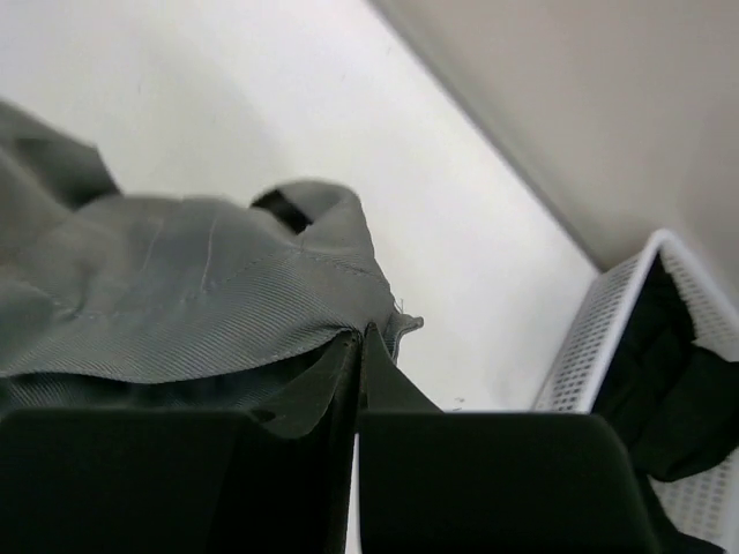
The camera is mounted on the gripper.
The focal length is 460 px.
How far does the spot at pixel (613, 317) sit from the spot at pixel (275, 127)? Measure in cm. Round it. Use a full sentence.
The distance separating the spot at pixel (275, 127) and the spot at pixel (613, 317) is roughly 41 cm.
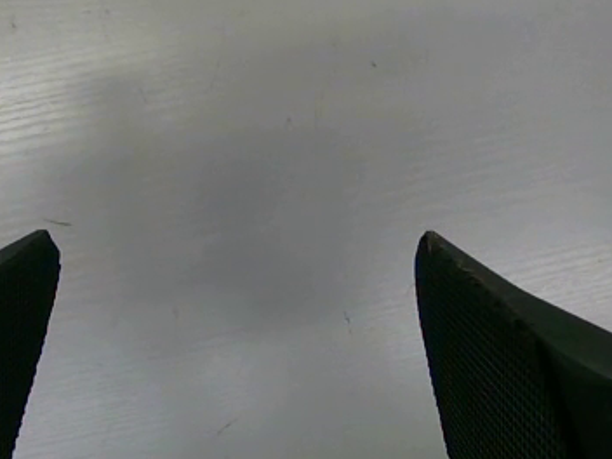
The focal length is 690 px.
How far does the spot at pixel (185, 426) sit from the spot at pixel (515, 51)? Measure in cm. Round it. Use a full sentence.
The distance separating the spot at pixel (515, 51) and the spot at pixel (185, 426) is roughly 25 cm.
